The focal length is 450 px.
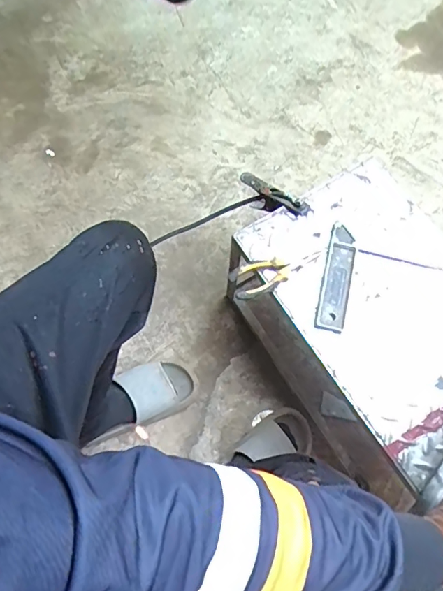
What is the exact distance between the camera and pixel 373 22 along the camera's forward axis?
4.317ft

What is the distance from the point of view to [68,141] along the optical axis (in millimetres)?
1101

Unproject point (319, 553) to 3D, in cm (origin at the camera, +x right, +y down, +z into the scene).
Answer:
(6.0, 15.9, 28.7)

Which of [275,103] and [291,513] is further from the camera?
[275,103]

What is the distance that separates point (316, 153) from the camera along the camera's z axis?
1.163m

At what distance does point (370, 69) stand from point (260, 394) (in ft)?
3.113

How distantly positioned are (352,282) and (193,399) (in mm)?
422

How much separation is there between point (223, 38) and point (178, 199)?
0.562 m

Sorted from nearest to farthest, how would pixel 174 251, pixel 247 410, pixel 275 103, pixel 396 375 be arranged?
pixel 396 375, pixel 247 410, pixel 174 251, pixel 275 103

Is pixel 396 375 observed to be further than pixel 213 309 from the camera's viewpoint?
No

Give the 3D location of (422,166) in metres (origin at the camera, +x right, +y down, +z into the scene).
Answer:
(0.512, -0.330, 1.154)

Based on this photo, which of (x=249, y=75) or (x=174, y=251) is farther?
(x=249, y=75)

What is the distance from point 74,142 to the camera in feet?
3.637

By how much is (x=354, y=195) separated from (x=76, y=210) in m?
0.624

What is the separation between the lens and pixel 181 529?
24.0 centimetres

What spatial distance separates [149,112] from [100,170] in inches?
8.73

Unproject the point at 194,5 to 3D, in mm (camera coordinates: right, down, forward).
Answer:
(-81, -875, 1329)

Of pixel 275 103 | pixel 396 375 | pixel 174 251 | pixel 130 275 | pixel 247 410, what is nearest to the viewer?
pixel 130 275

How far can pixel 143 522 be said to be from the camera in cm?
22.7

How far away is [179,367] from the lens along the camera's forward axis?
3.075 feet

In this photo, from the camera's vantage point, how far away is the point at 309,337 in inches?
27.04

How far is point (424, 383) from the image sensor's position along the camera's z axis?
0.675 m

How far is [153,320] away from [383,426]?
0.524 meters
